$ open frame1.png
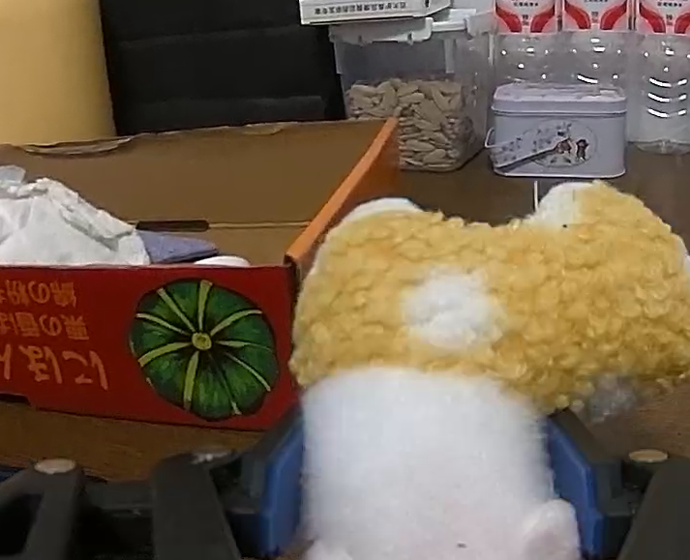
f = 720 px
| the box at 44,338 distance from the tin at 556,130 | 0.401 meters. |
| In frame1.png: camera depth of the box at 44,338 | 0.274 meters. |
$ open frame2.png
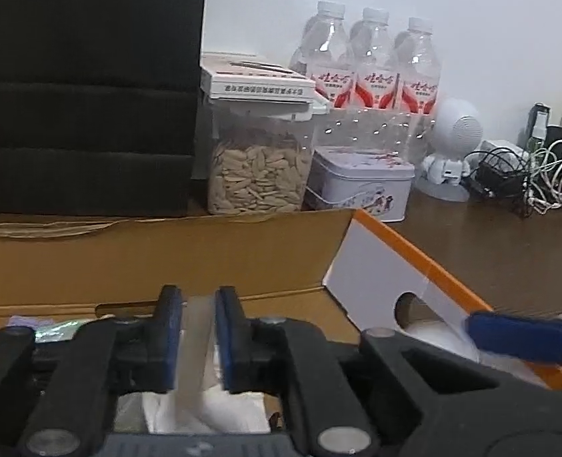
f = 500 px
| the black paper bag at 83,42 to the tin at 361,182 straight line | 0.307 meters. |
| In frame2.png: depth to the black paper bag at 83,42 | 0.394 meters. |
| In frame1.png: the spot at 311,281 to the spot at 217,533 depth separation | 0.071 meters. |
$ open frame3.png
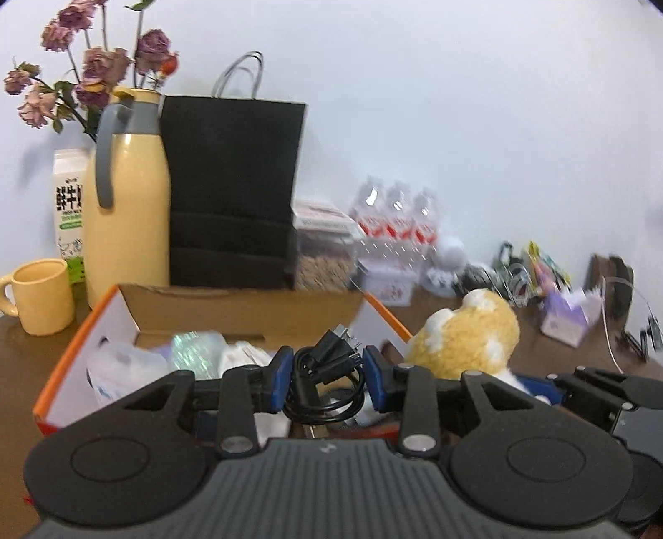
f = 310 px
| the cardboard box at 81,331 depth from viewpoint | 0.206 meters. |
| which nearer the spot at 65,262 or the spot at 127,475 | The spot at 127,475. |
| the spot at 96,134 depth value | 0.387 meters. |
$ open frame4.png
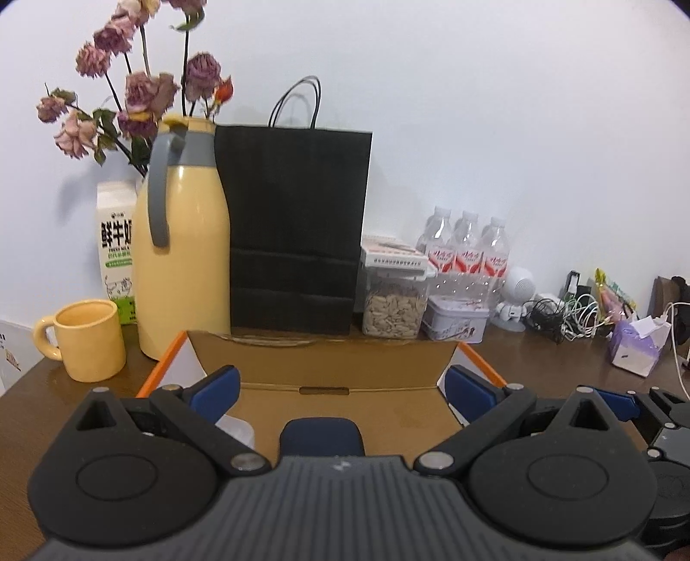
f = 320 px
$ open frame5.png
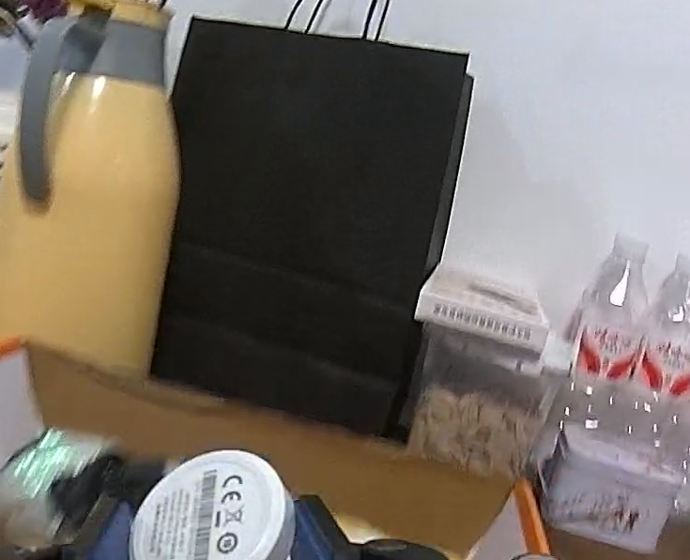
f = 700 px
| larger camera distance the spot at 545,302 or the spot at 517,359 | The spot at 545,302. |
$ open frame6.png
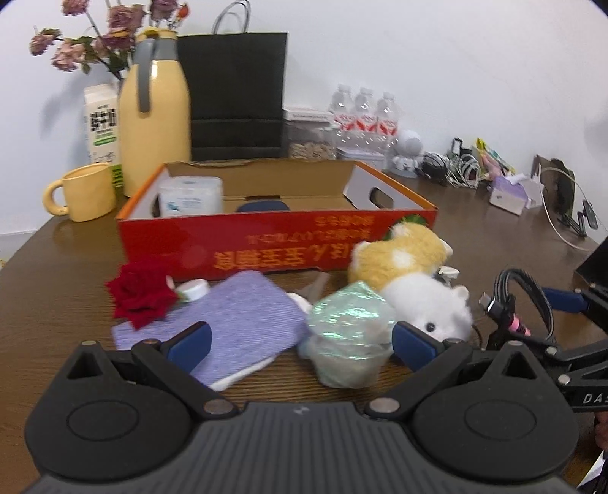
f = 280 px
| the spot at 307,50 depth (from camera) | 0.578 meters. |
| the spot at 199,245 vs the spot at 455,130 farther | The spot at 455,130. |
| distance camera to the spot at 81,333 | 0.182 meters. |
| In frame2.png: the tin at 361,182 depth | 0.514 meters. |
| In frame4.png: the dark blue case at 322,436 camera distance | 0.260 meters. |
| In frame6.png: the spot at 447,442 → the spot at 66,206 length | 0.555 meters. |
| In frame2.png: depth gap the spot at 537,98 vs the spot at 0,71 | 0.344 meters. |
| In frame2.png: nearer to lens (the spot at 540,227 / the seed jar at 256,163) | The seed jar at 256,163. |
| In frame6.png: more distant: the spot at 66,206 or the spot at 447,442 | The spot at 66,206. |
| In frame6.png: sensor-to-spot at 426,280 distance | 0.202 meters. |
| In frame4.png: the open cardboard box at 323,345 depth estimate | 0.350 meters. |
